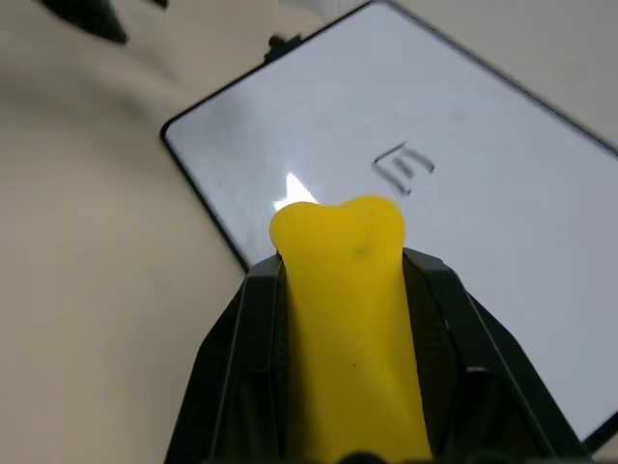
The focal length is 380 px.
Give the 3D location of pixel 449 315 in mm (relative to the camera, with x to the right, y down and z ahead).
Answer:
(26, 15, 67)

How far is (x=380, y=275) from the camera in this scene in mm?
91

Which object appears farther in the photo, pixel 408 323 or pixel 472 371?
pixel 408 323

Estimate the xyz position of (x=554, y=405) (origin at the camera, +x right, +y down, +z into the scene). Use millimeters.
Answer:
(38, 26, 57)

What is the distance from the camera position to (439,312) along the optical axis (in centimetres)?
6.8

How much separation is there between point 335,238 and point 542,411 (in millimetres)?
55

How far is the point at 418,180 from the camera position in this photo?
6.68 inches

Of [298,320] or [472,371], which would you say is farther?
[298,320]

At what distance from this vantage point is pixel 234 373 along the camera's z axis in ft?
0.195

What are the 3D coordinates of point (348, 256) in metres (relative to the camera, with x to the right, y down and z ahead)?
(0.011, 0.006, 0.093)

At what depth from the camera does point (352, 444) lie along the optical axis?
2.93 inches

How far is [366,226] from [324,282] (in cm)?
1.9

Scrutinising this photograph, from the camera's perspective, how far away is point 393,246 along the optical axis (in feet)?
0.313

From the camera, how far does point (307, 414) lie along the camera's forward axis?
0.078 meters

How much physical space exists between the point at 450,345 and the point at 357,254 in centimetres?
3.5

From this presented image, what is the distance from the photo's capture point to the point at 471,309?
0.224ft

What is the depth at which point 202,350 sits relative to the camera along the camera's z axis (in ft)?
0.213

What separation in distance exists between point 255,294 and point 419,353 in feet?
0.119

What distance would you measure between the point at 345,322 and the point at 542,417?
4.0cm

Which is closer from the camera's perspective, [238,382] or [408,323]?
[238,382]

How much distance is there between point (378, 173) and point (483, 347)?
0.121 m
